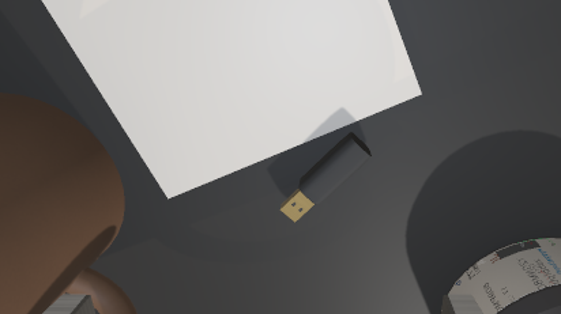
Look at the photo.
- lateral offset of the plug seen at (x=327, y=176) from the gripper fingers (centimetres)? Return JSON. Positive means right.
- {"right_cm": 1.3}
- Tell me how to nudge the arm so it's aiming right at the spot at (x=7, y=223). Report lengths in centimetres. Return JSON. Count right and down as positive.
- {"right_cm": -7.2, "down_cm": -1.3}
- Give the fingertip-relative position of the tile seen at (x=215, y=8), gripper frame. Report lengths in centimetres. Return JSON. Count right and down and forward as positive.
- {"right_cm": -2.5, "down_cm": -6.8, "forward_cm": 6.4}
- Is the spot at (x=469, y=97) or the spot at (x=357, y=263) nearer my end effector? Return JSON.
- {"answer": "spot at (x=357, y=263)"}
- The plug seen at (x=327, y=176) relative to the end effector axis, up/down, as seen from the wrist camera (centimetres)? Return JSON. Positive means down.
- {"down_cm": -0.9}
- how far forward along the gripper's pointing direction is the plug seen at (x=327, y=176) relative to the finger tips
Report lengths in centimetres. Return JSON.
- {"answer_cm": 5.5}
- Project the fingertip-to-spot at (x=7, y=223) vector onto the approach axis: how long is it (centimetres)? Return JSON.
- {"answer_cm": 1.7}
